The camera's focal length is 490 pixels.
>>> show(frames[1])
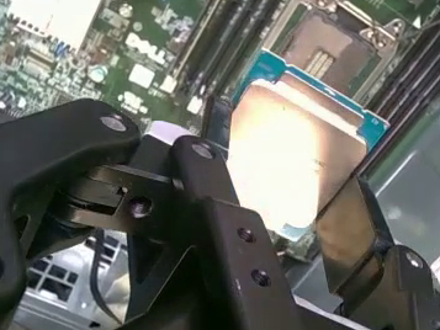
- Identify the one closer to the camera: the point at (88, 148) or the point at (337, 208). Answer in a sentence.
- Between the point at (88, 148) and the point at (337, 208), the one more in the foreground is the point at (88, 148).
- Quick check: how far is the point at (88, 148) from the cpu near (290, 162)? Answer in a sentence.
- The estimated distance from the cpu near (290, 162) to the point at (88, 148) is 6.9 cm.
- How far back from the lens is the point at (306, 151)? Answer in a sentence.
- The camera sees the point at (306, 151) at a depth of 14.6 cm.
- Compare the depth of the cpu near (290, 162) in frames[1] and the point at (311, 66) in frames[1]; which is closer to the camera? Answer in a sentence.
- Weighing the cpu near (290, 162) in frames[1] against the point at (311, 66) in frames[1] for camera distance, the nearer is the cpu near (290, 162) in frames[1].
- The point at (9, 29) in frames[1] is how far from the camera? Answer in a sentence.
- The point at (9, 29) in frames[1] appears at a camera distance of 31.9 cm.
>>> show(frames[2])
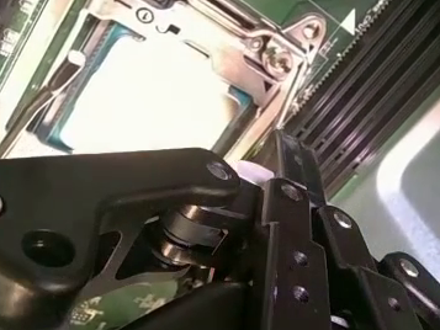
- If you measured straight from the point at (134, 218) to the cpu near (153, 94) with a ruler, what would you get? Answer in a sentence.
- The cpu near (153, 94) lies at a distance from the point at (134, 218) of about 5.7 cm.
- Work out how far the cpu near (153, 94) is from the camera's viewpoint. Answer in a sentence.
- The estimated depth of the cpu near (153, 94) from the camera is 14.1 cm.
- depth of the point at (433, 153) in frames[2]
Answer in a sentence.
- The range from the camera to the point at (433, 153) in frames[2] is 17.6 cm.
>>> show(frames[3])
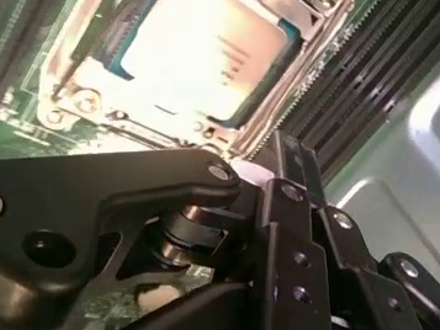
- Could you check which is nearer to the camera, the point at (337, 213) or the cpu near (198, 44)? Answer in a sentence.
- Looking at the point at (337, 213) and the cpu near (198, 44), what sits nearer the lens is the point at (337, 213).
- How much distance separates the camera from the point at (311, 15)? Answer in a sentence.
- In camera coordinates, the point at (311, 15) has a depth of 15.6 cm.
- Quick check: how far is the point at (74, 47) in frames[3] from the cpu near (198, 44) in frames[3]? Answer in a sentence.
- Going straight from the point at (74, 47) in frames[3] to the cpu near (198, 44) in frames[3] covers 3.6 cm.
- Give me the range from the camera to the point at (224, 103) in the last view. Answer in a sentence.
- The camera sees the point at (224, 103) in the last view at a depth of 16.7 cm.
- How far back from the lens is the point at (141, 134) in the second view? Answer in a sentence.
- From where the picture was taken, the point at (141, 134) in the second view is about 14.8 cm away.
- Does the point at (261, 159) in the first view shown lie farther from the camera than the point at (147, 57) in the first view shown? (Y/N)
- N
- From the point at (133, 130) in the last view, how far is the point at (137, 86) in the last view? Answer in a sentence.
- In the real scene, the point at (133, 130) in the last view and the point at (137, 86) in the last view are separated by 1.7 cm, point to point.
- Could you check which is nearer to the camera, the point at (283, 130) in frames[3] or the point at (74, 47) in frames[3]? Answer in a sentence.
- Out of the point at (283, 130) in frames[3] and the point at (74, 47) in frames[3], closest to the camera is the point at (74, 47) in frames[3].
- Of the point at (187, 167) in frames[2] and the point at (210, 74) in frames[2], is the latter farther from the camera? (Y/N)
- Y
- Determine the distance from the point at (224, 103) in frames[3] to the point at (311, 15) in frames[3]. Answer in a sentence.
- The 3D distance between the point at (224, 103) in frames[3] and the point at (311, 15) in frames[3] comes to 4.1 cm.
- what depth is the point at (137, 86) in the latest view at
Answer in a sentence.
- The point at (137, 86) in the latest view lies at roughly 15.7 cm from the camera.
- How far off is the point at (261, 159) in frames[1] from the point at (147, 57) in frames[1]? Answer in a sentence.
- The vector from the point at (147, 57) in frames[1] to the point at (261, 159) in frames[1] has a length of 19.9 cm.
